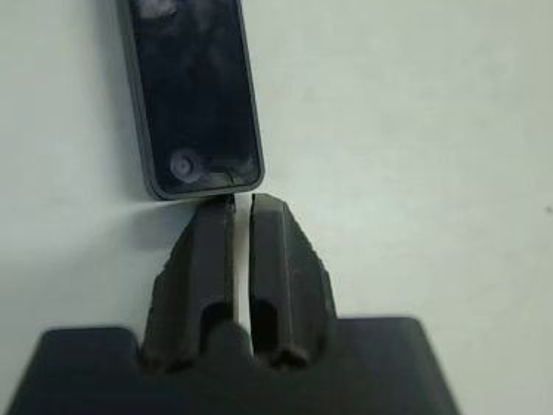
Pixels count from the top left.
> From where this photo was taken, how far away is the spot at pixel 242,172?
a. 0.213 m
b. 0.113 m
b
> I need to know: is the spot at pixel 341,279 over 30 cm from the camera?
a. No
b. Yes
a
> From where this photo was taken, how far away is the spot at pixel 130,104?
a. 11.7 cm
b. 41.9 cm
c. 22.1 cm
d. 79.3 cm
a
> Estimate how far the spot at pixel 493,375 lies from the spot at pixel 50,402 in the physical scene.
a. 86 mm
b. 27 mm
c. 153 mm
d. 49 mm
c
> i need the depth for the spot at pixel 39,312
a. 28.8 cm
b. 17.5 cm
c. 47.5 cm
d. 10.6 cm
d
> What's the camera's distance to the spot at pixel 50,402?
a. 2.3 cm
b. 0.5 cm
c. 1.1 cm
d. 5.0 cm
d
